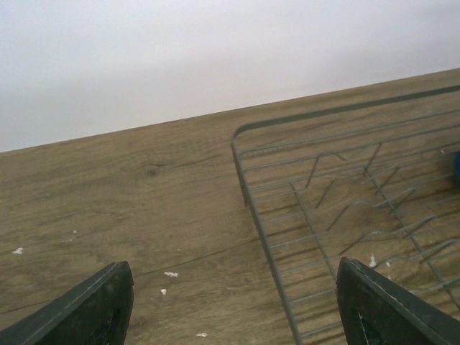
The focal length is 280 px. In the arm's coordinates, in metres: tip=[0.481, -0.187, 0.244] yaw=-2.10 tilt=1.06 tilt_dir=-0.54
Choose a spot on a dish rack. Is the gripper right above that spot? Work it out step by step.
Dish rack: at (353, 181)
Where the gripper would land: (229, 344)
Offset right in the picture ≈ 0.171 m
Offset up in the picture ≈ 0.193 m
Picture right, in the arm's axes = (cos(yaw), sin(yaw)) = (cos(-2.10), sin(-2.10)) = (-0.505, -0.863)
Picture up, in the arm's axes = (-sin(yaw), cos(yaw)) = (0.863, -0.505)
Move = offset right × picture right + offset up × picture up = 0.171 × (-0.505, -0.863) + 0.193 × (0.863, -0.505) = (0.080, -0.245) m
Goal = tip + move = (0.481, -0.187) + (0.080, -0.245) = (0.561, -0.432) m
Length of the move = √(0.080² + (-0.245)²) = 0.258 m
Lined up (within 0.02 m)? 0.258 ≥ 0.02, so no
